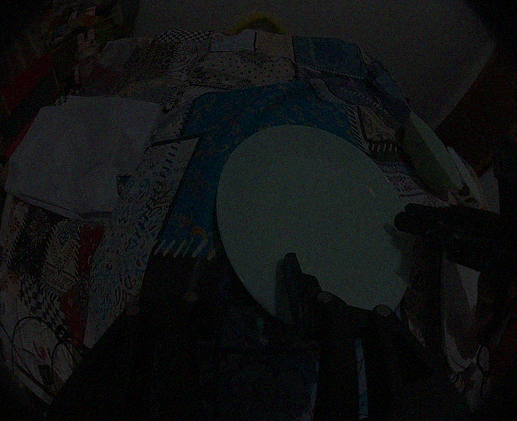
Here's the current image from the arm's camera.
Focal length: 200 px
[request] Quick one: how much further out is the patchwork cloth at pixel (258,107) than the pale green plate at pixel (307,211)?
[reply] 0.034 m
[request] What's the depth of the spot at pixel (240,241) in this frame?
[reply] 0.121 m
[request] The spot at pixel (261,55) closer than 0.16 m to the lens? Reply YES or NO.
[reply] NO
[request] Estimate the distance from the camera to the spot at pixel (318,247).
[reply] 0.142 m
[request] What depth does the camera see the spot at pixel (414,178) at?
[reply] 0.216 m
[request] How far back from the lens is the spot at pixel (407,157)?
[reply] 0.227 m
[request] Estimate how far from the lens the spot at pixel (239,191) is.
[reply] 0.136 m
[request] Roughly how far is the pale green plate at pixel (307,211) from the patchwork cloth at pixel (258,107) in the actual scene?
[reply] 0.120 m
